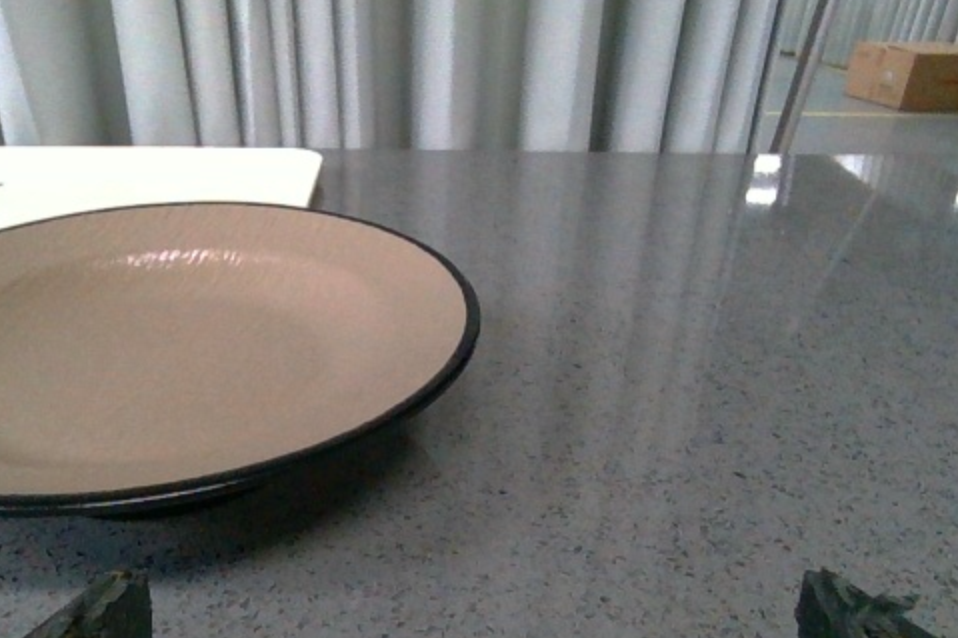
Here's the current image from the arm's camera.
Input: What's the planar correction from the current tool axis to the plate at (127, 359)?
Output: 10.7 centimeters left / 6.1 centimeters down.
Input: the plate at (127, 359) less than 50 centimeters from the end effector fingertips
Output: Yes.
